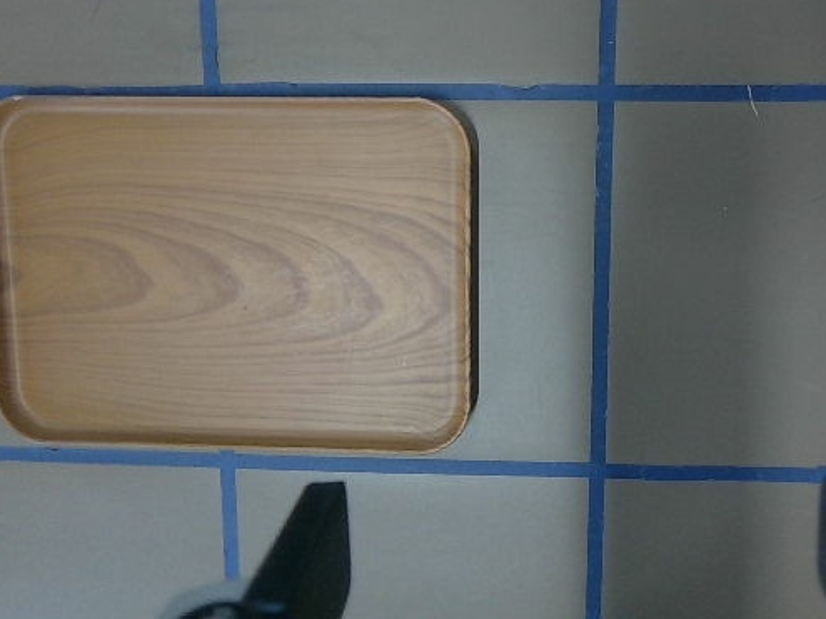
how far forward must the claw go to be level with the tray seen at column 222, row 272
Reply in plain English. Still 332 mm.
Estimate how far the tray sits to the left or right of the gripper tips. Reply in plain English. Maybe 201 mm to the left.
